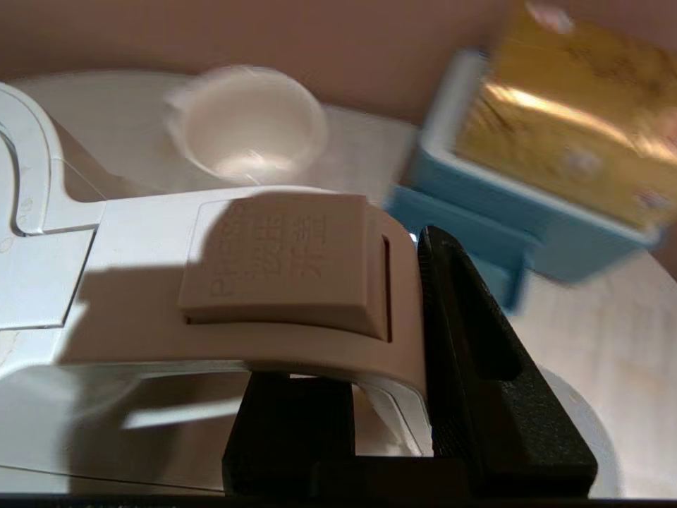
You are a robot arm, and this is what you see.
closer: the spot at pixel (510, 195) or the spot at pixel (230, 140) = spot at pixel (510, 195)
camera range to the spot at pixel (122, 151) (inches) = 14.5
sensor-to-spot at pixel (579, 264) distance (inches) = 12.8
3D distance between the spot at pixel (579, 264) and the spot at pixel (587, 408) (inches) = 4.0
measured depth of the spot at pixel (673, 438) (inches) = 12.7
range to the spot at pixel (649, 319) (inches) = 14.0
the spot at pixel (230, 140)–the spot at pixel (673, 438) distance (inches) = 15.3
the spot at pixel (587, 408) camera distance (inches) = 12.4
